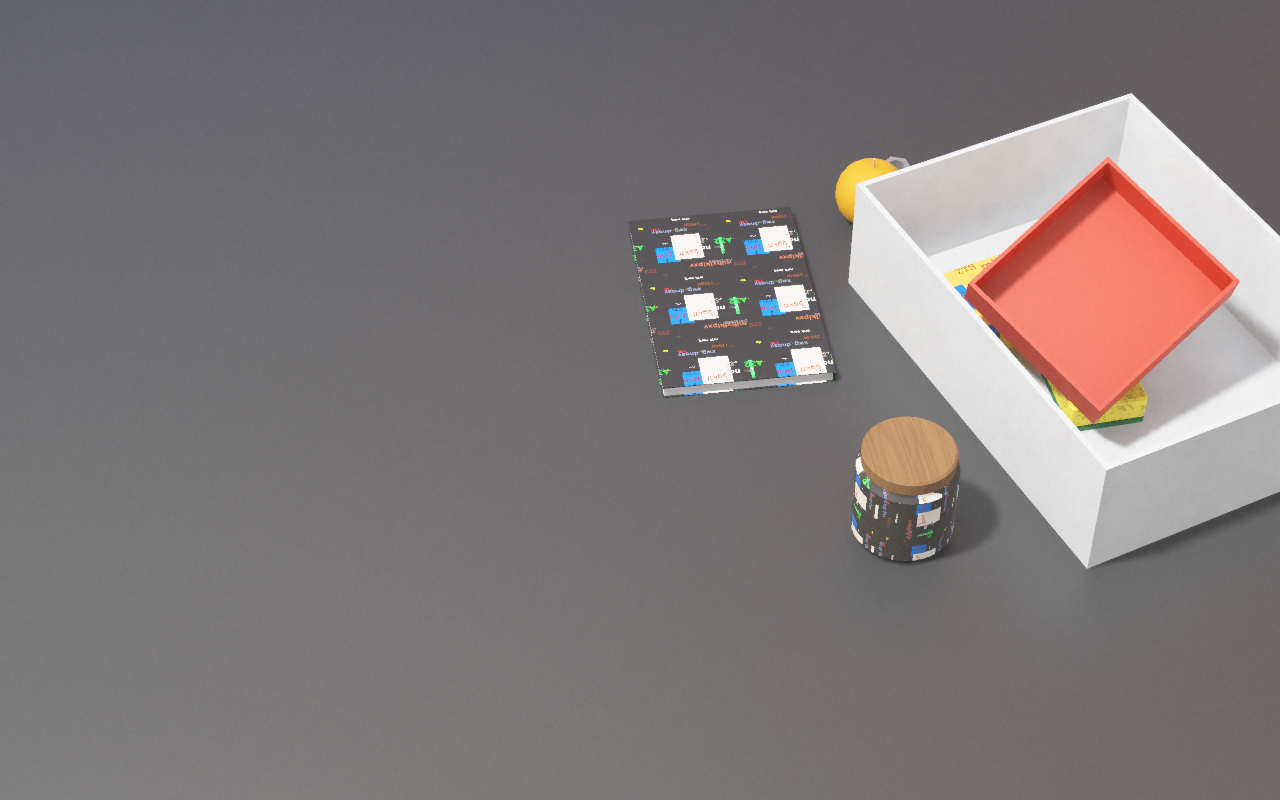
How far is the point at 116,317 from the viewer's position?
229.2 centimetres

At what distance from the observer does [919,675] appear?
6.541 ft

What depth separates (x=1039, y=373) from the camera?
2238mm

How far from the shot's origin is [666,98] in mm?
2527

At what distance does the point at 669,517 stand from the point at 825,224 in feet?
1.355

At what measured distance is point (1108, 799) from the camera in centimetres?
190.7

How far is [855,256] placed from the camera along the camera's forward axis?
229.6cm

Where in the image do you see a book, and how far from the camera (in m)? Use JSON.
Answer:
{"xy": [729, 303], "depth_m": 2.288}

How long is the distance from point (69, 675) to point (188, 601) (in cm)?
11.6

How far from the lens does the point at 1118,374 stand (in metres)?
2.168

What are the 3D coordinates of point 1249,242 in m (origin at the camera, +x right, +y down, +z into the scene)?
(0.550, -0.142, 2.231)

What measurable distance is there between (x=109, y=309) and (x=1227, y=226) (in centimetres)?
103.2

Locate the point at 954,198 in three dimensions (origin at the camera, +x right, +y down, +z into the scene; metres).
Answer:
(0.294, -0.188, 2.312)

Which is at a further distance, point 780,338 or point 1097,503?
point 780,338

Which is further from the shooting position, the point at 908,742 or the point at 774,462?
the point at 774,462

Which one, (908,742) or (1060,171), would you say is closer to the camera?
(908,742)

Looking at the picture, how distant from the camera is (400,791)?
1911mm

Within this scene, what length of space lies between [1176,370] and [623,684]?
616 mm
